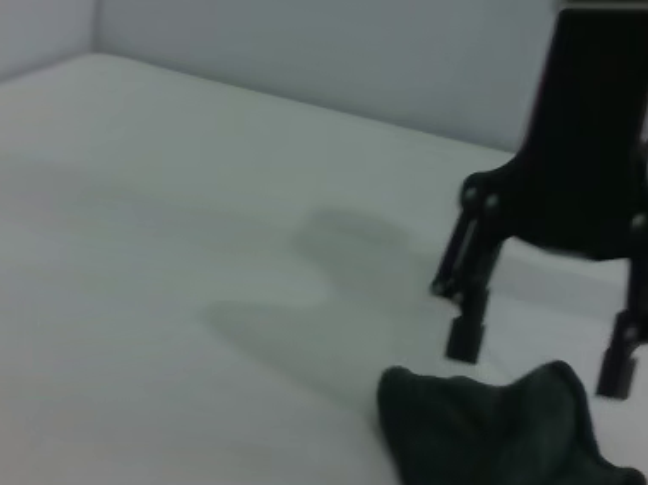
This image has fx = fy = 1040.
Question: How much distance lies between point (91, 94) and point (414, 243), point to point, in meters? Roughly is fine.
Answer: 0.32 m

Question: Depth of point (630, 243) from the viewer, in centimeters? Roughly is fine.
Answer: 41 cm

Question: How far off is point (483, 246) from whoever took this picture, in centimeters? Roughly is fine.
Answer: 44 cm

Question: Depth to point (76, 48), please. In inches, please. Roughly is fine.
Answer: 36 in

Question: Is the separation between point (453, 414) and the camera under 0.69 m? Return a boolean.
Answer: true

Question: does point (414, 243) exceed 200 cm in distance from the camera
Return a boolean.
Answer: false

